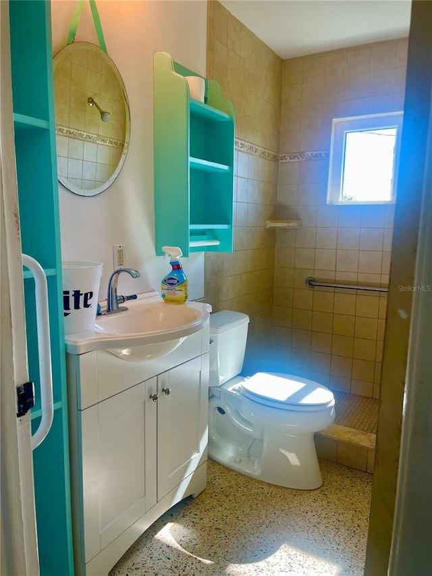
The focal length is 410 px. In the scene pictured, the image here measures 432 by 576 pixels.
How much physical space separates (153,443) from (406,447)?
133cm

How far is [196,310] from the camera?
170 centimetres

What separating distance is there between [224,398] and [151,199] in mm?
1089

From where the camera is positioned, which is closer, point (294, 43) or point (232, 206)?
point (232, 206)

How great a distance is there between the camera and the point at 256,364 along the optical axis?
2.91 m

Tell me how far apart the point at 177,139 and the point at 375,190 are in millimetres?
1570

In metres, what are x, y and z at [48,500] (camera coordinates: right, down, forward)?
(-0.53, 0.67, 1.30)

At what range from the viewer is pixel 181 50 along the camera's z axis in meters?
1.98

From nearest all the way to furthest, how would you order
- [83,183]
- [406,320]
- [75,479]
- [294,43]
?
1. [406,320]
2. [75,479]
3. [83,183]
4. [294,43]

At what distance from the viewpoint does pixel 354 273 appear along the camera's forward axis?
284 centimetres

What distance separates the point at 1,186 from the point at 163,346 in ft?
2.92

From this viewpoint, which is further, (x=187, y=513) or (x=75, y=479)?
(x=187, y=513)

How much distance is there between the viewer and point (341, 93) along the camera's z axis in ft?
8.91

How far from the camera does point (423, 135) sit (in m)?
0.34

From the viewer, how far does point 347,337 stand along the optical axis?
2910mm

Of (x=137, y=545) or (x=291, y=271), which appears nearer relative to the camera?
(x=137, y=545)

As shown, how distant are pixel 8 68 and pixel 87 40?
3.59 feet

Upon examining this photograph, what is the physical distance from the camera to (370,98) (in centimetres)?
263

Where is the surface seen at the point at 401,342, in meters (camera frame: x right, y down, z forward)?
(0.17, 0.05, 0.37)

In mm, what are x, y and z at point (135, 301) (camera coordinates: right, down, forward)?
(-359, 60, 1830)

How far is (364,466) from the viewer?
218 centimetres

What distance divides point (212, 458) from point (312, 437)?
0.57 metres

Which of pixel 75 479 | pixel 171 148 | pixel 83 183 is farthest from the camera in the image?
pixel 171 148
